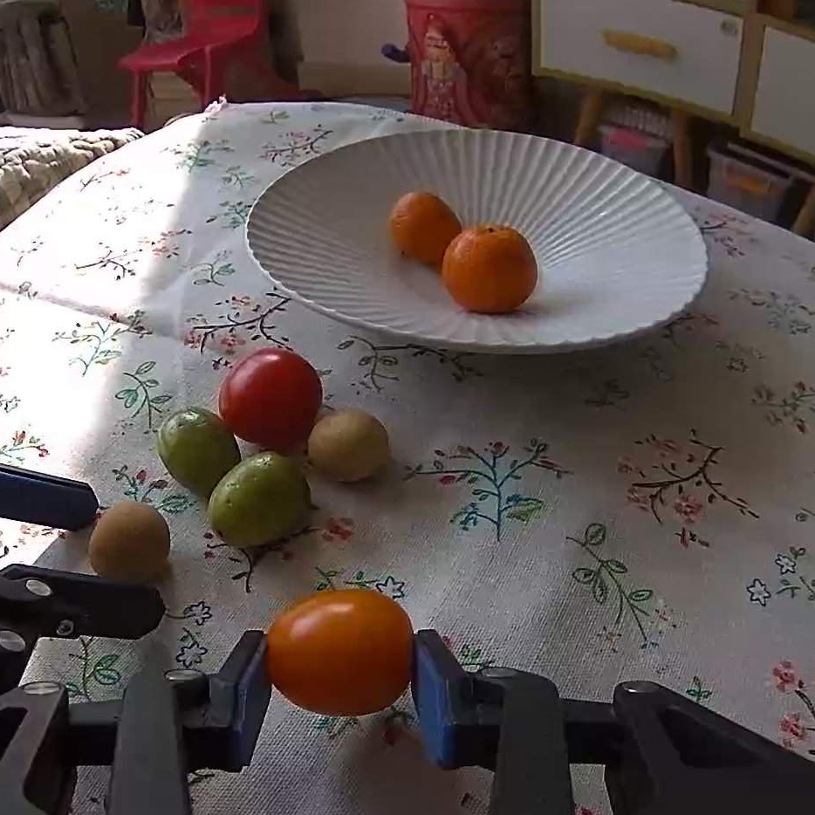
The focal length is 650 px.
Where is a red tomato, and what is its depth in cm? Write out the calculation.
Location: (269, 395)
Opposite edges: (253, 442), (287, 351)
Size in pixels = √((287 − 253)² + (442 − 351)²) = 97 px
Real size ≈ 3.6 cm
Depth = focal length × real size / size in pixels = 650 × 3.6 / 97 = 24.1 cm
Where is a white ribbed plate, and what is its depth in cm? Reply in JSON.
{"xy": [623, 257], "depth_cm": 27.1}
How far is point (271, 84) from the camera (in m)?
1.24
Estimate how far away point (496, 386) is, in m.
0.25
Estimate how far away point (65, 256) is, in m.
0.36
